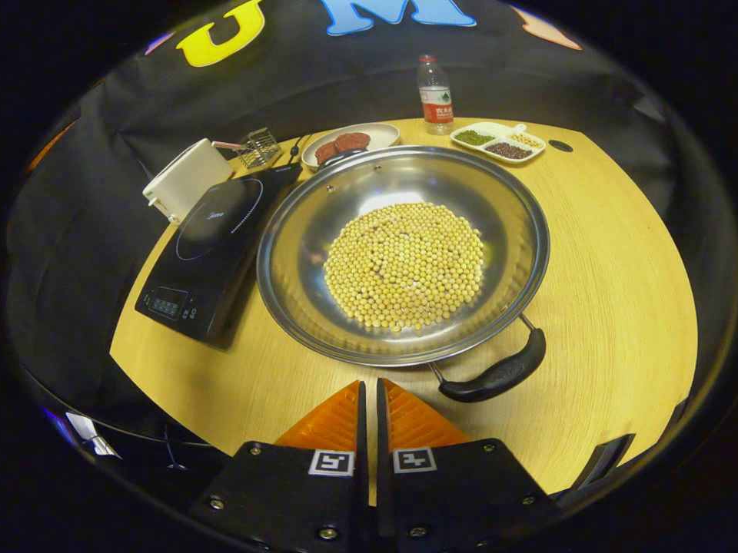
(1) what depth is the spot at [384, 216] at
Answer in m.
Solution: 0.284
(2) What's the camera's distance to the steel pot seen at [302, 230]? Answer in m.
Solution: 0.265
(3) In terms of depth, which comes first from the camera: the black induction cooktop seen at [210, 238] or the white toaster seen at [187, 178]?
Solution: black induction cooktop
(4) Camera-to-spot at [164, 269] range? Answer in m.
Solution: 0.310
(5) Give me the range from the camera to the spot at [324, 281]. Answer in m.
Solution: 0.254
